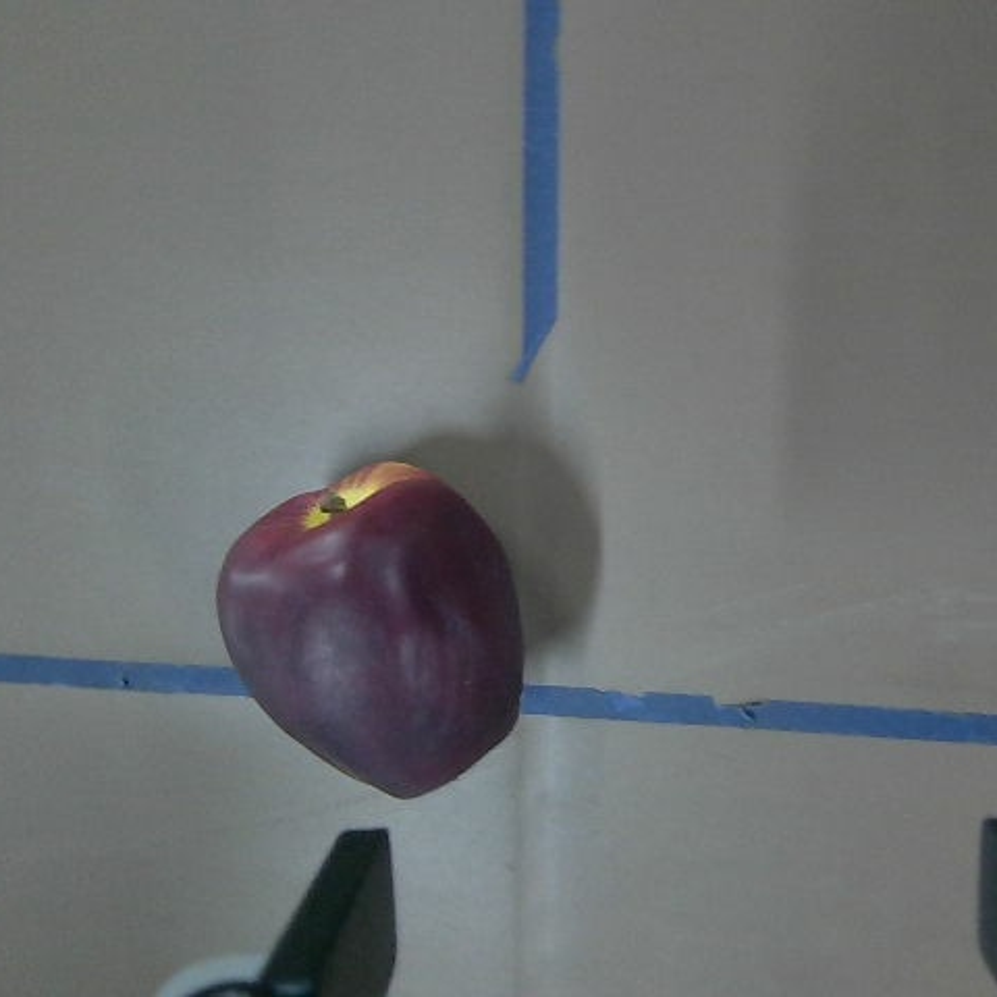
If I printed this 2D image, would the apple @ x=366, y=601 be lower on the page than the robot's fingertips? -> no
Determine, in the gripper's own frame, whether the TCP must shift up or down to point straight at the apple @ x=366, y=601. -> up
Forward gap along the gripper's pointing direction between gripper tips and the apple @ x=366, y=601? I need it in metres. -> 0.069
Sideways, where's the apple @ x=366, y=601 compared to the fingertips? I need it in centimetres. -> 6.9 left
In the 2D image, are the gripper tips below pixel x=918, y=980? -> no
